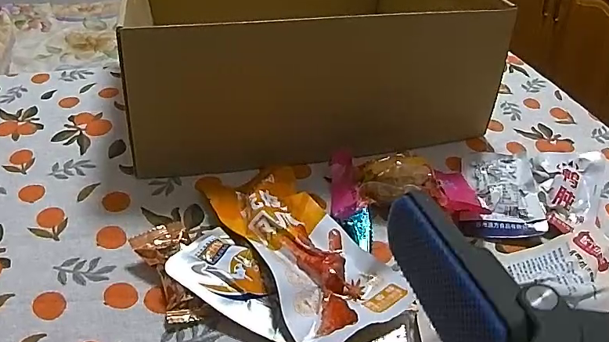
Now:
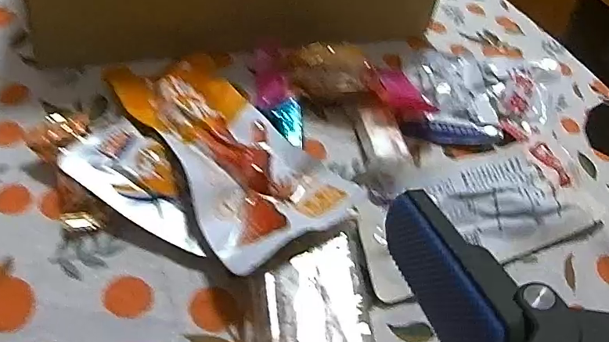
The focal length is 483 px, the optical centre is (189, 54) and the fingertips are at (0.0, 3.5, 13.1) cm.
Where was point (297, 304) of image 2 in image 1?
out of view
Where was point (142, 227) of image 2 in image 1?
[235, 321]
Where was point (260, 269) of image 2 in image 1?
out of view
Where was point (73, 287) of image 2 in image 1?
out of view
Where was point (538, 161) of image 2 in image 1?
[580, 249]
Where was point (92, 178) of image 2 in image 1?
[193, 280]
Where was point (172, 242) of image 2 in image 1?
[259, 333]
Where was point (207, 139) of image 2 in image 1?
[291, 246]
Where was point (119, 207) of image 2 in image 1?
[215, 304]
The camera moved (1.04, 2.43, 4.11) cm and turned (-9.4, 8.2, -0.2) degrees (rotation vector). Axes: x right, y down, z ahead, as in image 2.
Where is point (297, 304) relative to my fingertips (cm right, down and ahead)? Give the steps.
Same point in image 1: out of view, so can't triangulate
Estimated depth: about 16.0 cm
Right of the camera: about 4.0 cm
Down from the camera: about 9.4 cm
Offset = (right, down, depth) - fingertips = (4.0, 9.4, 16.0) - (0.0, 3.5, 13.1) = (4.0, 5.9, 2.9) cm
If I closed now, would that point be between the fingertips? no
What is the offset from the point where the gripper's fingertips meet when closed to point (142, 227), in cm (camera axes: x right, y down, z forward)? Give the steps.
Same point in image 1: (235, 321)
Lens distortion: too large to triangulate
Estimated depth: about 20.0 cm
Right of the camera: about -2.0 cm
Down from the camera: about 7.5 cm
Offset = (right, down, depth) - fingertips = (-2.0, 7.5, 20.0) - (0.0, 3.5, 13.1) = (-2.0, 4.0, 6.9) cm
If I closed now, would that point be between the fingertips? no
